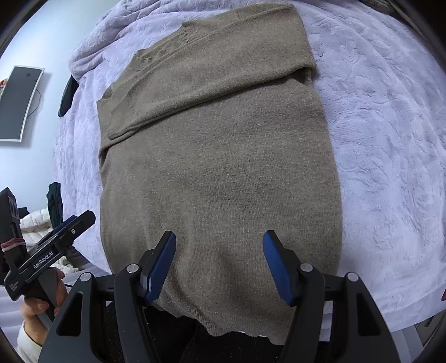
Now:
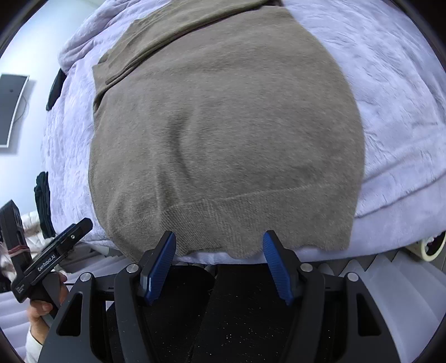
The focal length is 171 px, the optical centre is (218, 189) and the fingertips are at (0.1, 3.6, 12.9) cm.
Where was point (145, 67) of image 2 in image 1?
[147, 135]
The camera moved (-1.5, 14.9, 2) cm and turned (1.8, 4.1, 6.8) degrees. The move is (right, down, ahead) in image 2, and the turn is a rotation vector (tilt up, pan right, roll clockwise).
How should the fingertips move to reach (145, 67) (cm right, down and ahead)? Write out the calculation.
Match in image 1: (147, 135)
Lens distortion: too large to triangulate
Depth by eye ≈ 19.9 cm
Right of the camera ≈ -11.5 cm
Down from the camera ≈ -19.2 cm
Offset = (right, down, depth) - fingertips = (-11.5, -19.2, 19.9) - (0.1, 3.6, 12.9) = (-11.6, -22.8, 7.0) cm
Is that point where the fingertips would close? no
